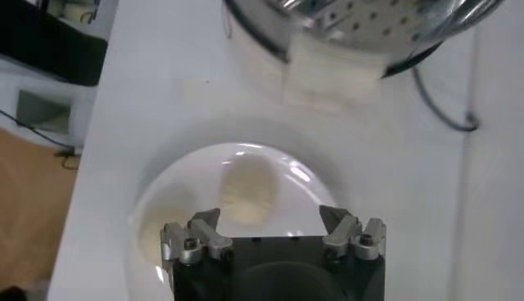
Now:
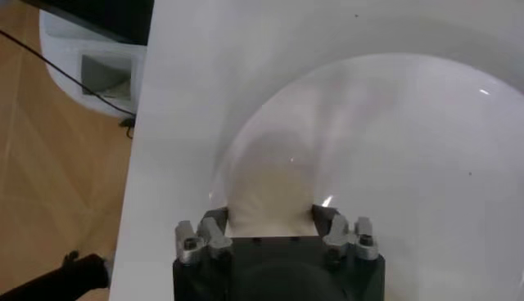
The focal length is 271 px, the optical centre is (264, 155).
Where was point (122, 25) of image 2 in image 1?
[64, 69]
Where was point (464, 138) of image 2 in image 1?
[288, 190]
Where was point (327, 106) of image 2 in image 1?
[207, 170]
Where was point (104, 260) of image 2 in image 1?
[26, 291]
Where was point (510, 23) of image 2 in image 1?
[314, 123]
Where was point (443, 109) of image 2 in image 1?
[275, 173]
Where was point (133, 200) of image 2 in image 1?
[70, 232]
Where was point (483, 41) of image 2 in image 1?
[301, 132]
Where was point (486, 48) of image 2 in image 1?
[302, 137]
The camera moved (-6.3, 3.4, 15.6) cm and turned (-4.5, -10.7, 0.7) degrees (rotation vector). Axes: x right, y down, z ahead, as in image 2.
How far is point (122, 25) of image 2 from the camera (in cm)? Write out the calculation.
In image 1: (64, 69)
Lens distortion: small
With the camera's turn undone = (64, 69) rotated by (4.5, 10.7, -0.7) degrees = (128, 58)
Disparity in y = 58 − 25 = 33 px
Pixels from centre = 58 − 155 = -97 px
Depth = (focal length × move down − pixels from centre × move ahead) / disparity = (271 × 3.4 − (-97) × 15.6) / 33 = (921.4 − (-1513.2)) / 33 = 2434.6 / 33 = 73.8 cm
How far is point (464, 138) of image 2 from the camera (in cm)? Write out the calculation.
In image 1: (288, 190)
Lens distortion: small
With the camera's turn undone = (288, 190) rotated by (4.5, 10.7, -0.7) degrees = (340, 169)
Disparity in x = 340 − 464 = -124 px
Pixels from centre = 340 − 264 = 76 px
Depth = (focal length × move right − pixels from centre × move ahead) / disparity = (271 × (-6.3) − 76 × 15.6) / (-124) = (-1707.3 − 1185.6) / (-124) = -2892.9 / (-124) = 23.3 cm
